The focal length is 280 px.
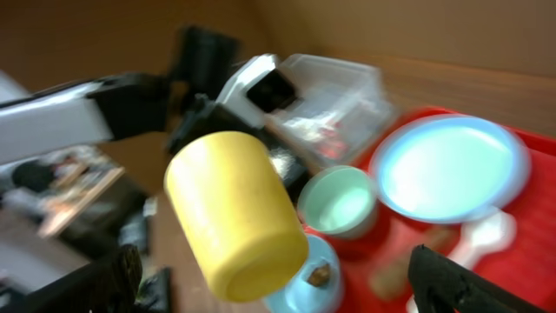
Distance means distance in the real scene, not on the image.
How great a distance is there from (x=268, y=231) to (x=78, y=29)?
34.97 inches

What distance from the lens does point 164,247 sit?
0.725 metres

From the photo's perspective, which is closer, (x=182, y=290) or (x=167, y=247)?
(x=182, y=290)

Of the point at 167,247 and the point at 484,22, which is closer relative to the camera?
the point at 484,22

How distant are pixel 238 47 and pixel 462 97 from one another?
395 millimetres

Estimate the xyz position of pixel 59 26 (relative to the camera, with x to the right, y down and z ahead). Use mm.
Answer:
(-559, -335, 723)

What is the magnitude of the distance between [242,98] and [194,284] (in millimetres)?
461

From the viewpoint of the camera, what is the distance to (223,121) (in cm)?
24.9

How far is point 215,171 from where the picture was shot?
0.141 metres

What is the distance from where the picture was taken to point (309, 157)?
1.997 feet

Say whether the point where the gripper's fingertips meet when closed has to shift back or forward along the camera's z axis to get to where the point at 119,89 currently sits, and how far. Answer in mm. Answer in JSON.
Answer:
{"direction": "forward", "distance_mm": 188}

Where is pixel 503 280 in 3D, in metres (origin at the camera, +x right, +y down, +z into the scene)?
(0.239, 0.130, 0.292)

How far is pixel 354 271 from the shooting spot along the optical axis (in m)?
0.392

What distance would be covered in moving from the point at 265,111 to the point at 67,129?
21.0 cm

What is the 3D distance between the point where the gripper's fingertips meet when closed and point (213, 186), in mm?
56

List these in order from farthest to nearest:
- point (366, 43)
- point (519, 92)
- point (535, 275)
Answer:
point (366, 43) → point (519, 92) → point (535, 275)

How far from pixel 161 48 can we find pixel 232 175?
33.33 inches

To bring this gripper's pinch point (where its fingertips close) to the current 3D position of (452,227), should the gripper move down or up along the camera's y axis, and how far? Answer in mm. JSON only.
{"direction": "down", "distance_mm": 54}

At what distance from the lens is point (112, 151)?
0.913 m

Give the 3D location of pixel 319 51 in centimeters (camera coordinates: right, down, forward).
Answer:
(14.4, -34.2, 92.3)

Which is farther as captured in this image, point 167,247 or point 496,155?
point 167,247

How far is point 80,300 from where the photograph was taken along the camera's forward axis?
6.6cm

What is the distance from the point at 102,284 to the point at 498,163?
44.7 cm

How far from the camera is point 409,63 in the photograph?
612 millimetres

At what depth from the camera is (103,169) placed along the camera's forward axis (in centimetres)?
277.5

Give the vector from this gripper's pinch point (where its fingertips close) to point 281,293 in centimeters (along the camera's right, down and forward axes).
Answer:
(0.9, 17.6, 33.6)

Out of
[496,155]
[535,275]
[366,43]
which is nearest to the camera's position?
[535,275]
